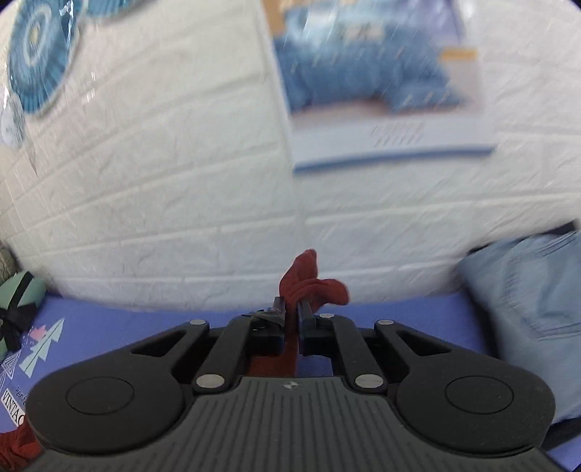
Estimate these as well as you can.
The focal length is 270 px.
Measured from the camera, the spot at <176, 211> is 312 millimeters away.
The spot at <167, 160> and the spot at <176, 211> are 66 millimeters apart.
The camera is separated from the spot at <366, 162> by 252 millimeters.
Between the spot at <418, 370> and the spot at <167, 160>, the greater distance from the camera belongs to the spot at <167, 160>.
The distance from the camera to the spot at <520, 219> is 244 millimeters.
